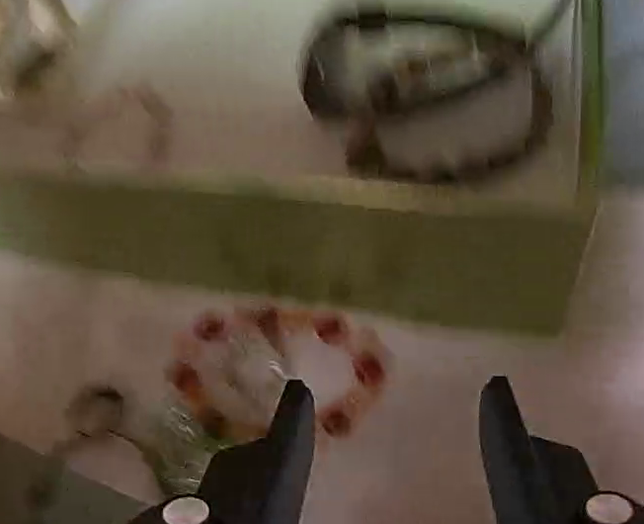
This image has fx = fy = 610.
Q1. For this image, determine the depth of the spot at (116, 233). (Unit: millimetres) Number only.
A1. 174

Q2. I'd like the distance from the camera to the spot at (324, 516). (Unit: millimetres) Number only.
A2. 162

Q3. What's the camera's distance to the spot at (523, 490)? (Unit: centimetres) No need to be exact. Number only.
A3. 8

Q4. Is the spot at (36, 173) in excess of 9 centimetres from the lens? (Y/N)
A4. Y

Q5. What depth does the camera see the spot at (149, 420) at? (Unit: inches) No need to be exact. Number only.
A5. 7

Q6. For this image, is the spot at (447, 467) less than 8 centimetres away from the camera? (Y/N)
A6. N

